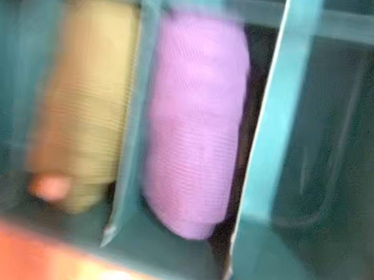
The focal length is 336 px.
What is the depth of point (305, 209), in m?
0.216
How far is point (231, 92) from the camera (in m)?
0.161
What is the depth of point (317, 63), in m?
0.204
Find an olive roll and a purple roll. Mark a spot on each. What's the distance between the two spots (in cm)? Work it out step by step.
Olive roll: at (86, 104), depth ~ 17.1 cm
Purple roll: at (194, 123), depth ~ 16.0 cm
Difference in the image plane ~ 5.4 cm
Depth difference = 17.1 - 16.0 = 1.1 cm
Distance = sqrt(difference in the image plane**2 + depth difference**2) = sqrt(5.4**2 + 1.1**2) = 5.5 cm
